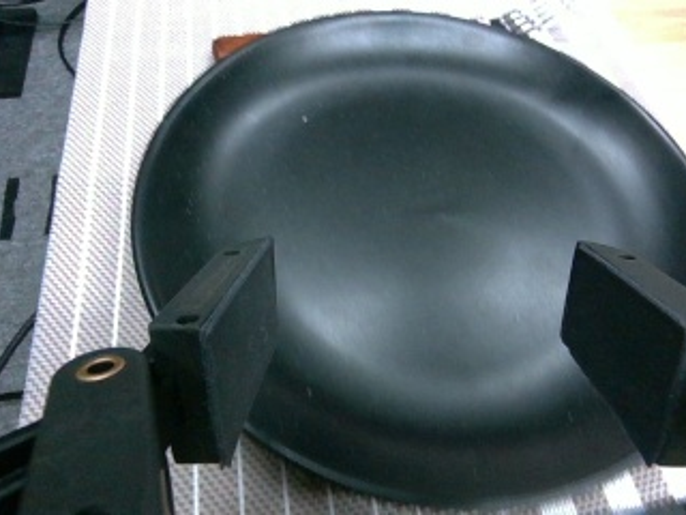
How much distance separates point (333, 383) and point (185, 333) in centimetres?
8.5

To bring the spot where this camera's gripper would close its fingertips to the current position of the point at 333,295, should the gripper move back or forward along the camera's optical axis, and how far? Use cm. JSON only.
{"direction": "forward", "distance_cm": 5.4}

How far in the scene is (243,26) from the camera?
25.4 centimetres

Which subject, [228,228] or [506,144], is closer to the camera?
[228,228]

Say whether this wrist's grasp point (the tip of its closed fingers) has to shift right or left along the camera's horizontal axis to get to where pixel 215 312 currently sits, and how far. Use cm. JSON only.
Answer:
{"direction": "left", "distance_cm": 3.8}

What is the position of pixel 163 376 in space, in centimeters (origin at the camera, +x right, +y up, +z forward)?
(-2.7, -1.8, 7.3)

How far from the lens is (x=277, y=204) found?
184 mm

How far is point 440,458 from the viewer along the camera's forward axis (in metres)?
0.129

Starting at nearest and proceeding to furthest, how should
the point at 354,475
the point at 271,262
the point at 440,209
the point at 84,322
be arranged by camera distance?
1. the point at 271,262
2. the point at 354,475
3. the point at 84,322
4. the point at 440,209

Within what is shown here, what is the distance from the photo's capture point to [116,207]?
0.192 m

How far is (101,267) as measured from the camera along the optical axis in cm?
17.8

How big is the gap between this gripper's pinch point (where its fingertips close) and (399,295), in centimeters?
5.6

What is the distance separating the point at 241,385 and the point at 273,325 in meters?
0.020

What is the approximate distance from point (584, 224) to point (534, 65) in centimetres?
8.3

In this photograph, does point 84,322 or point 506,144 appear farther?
point 506,144

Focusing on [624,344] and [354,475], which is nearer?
[624,344]

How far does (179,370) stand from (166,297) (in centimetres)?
7.7

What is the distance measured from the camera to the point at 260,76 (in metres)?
0.203

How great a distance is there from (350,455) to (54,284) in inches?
4.84

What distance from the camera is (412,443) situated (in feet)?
0.435

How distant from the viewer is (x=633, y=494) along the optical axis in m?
0.142

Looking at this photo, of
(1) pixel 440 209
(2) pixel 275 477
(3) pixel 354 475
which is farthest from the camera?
(1) pixel 440 209

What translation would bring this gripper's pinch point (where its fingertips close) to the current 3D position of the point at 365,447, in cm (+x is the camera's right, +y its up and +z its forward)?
(-1.2, -4.5, 1.6)

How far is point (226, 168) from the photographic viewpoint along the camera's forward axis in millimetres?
187

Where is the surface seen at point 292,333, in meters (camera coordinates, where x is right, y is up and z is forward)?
(-0.016, -0.025, 0.157)

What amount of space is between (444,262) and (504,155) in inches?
2.52

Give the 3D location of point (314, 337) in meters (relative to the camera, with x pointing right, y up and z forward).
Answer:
(-0.009, -0.027, 0.158)
